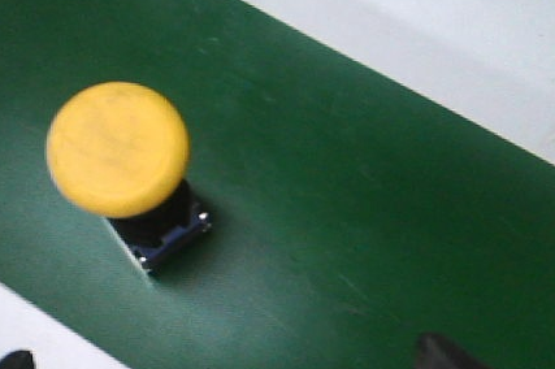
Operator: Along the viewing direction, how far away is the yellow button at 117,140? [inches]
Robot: 6.0
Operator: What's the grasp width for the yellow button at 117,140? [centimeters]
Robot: 3.4
